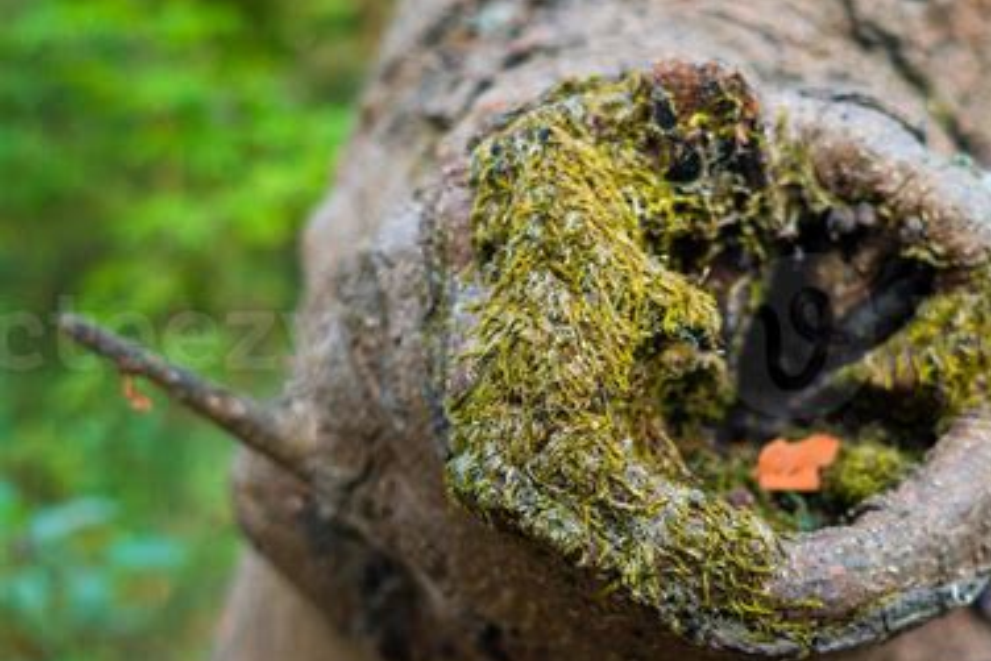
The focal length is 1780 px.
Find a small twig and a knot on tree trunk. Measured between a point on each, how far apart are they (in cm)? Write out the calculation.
Small twig: pixel (198, 396), depth: about 28.6 cm
Knot on tree trunk: pixel (673, 409), depth: about 27.2 cm
Gap in the image plane: about 7.6 cm
Depth gap = 28.6 - 27.2 = 1.4 cm
Straight-line distance = sqrt(gap in the image plane^2 + depth gap^2) = sqrt(7.6^2 + 1.4^2) = 7.7 cm
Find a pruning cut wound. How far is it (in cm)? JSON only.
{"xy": [681, 327], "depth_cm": 26.1}
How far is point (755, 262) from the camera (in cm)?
28.1
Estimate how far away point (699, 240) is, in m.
0.274
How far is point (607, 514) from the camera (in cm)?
23.9
